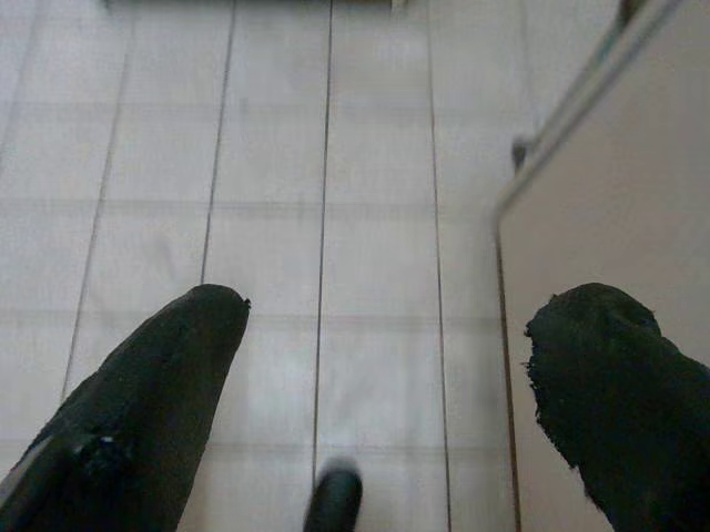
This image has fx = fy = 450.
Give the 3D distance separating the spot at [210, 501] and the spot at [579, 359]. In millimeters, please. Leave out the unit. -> 697
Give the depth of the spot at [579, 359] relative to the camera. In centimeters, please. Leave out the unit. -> 8.0
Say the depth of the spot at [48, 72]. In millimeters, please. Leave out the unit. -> 864
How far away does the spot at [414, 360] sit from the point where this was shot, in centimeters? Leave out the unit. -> 70.6
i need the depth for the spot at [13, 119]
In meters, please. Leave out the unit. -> 0.837
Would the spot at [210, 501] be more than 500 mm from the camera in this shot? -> Yes.
